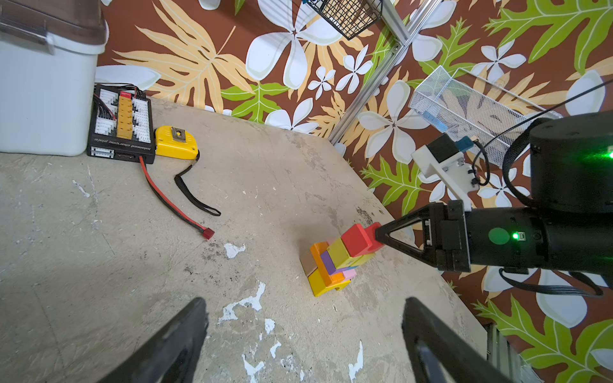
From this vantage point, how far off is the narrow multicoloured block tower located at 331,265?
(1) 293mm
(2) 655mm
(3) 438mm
1
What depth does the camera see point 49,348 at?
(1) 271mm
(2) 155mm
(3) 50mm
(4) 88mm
2
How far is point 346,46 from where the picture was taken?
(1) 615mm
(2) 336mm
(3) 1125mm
1
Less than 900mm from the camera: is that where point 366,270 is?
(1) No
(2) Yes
2
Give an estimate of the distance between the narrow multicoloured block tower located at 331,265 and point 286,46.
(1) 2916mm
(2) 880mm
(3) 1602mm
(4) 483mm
4
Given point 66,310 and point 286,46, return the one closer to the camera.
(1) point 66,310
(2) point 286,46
1
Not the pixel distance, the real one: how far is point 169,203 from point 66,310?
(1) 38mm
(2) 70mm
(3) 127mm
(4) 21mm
3
